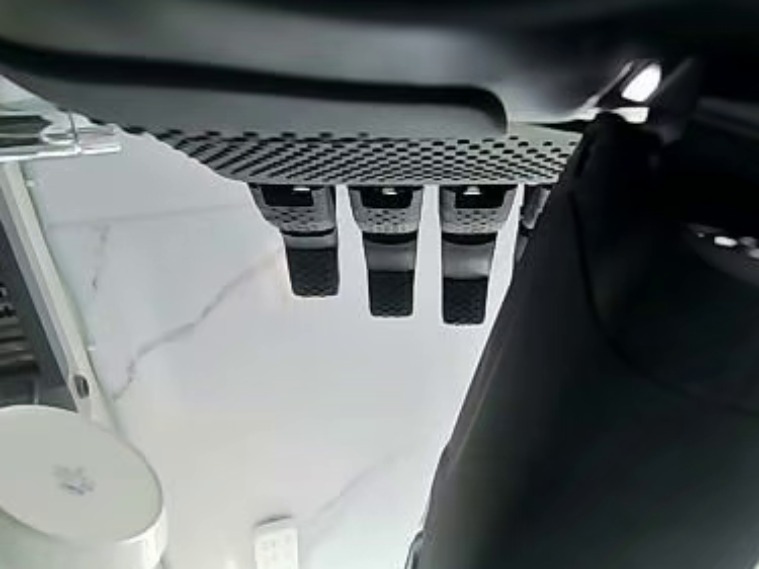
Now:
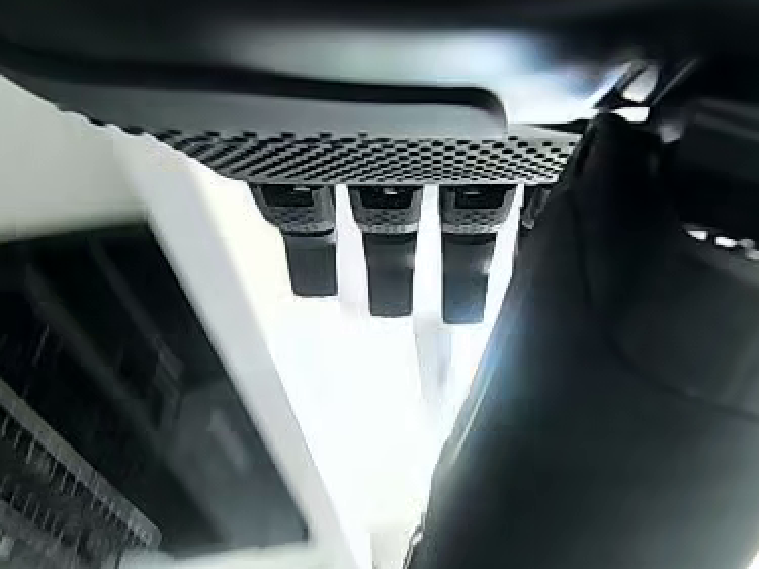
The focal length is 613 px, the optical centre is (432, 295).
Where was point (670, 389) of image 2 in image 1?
on the gripper
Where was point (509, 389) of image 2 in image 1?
on the gripper
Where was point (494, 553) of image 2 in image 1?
on the gripper
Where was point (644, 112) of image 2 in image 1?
on the gripper
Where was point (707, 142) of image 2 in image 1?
on the gripper
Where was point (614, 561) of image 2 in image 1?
on the gripper
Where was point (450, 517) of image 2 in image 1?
on the gripper
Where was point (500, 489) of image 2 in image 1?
on the gripper
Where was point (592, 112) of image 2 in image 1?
on the gripper
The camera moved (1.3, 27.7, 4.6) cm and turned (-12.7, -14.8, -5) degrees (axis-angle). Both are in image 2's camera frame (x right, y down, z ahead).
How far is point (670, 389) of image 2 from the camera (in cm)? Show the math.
In image 1: it moves with the camera, so can't triangulate
Depth ~ 5.4 cm
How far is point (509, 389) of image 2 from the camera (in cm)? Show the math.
In image 1: it moves with the camera, so can't triangulate
Depth ~ 6.1 cm
